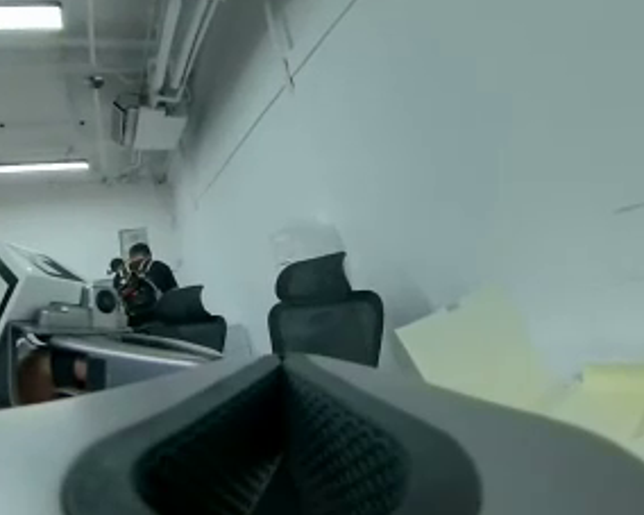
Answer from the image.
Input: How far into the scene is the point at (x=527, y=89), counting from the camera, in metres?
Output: Approximately 0.779 m.
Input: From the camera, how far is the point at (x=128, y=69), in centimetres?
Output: That's 267.9 cm.
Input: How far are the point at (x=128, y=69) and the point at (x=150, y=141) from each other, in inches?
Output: ~35.8 in
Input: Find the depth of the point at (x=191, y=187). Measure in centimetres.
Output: The depth is 388.3 cm.
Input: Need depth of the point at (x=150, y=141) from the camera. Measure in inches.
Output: It's 135.0 in away.
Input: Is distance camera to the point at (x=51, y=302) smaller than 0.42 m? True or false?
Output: true
